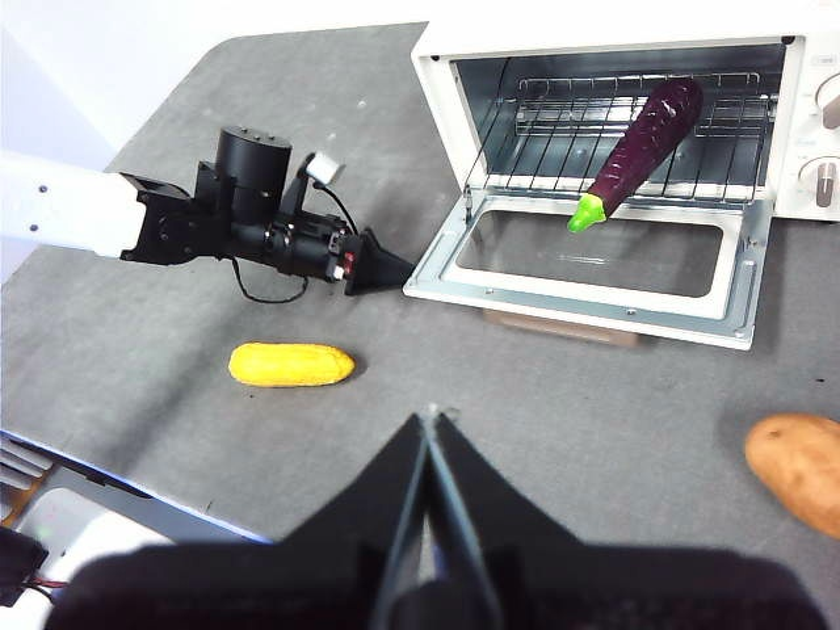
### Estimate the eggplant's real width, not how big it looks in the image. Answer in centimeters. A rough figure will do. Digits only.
4

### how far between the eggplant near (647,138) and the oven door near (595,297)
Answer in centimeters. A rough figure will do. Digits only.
13

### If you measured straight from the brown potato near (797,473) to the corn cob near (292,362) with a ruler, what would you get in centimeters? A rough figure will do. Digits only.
41

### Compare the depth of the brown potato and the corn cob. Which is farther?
corn cob

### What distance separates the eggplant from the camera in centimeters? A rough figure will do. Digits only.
48

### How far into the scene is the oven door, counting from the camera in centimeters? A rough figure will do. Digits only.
51

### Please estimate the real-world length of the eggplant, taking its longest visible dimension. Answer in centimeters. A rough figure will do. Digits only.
15

